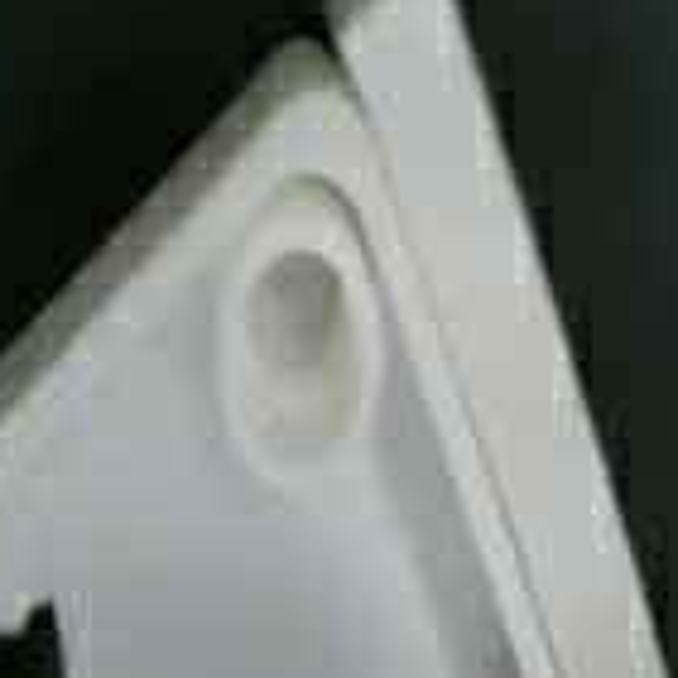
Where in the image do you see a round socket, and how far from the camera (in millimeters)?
(290, 314), 168 millimeters

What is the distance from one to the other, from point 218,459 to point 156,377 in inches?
0.71

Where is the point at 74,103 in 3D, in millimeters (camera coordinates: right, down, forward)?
(-55, -28, 157)

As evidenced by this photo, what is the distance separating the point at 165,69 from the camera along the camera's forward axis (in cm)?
15.8

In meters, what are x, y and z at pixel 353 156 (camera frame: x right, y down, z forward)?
(0.003, -0.019, 0.142)

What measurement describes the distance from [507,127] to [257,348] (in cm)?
6.3

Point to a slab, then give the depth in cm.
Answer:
(218, 565), 18.2 cm

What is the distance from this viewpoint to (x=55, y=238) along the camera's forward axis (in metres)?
0.162

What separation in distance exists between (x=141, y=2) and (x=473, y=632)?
11.7 centimetres

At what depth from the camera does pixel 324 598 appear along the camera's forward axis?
18.7cm

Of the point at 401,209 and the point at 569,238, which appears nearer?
the point at 401,209

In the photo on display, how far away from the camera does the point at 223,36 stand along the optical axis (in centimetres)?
15.8

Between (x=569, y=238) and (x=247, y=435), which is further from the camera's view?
(x=569, y=238)

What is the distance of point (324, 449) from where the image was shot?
158 millimetres

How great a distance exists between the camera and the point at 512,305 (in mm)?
150

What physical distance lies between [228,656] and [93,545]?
0.117ft

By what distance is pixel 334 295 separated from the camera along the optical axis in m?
0.164

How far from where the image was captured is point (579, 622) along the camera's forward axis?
167mm
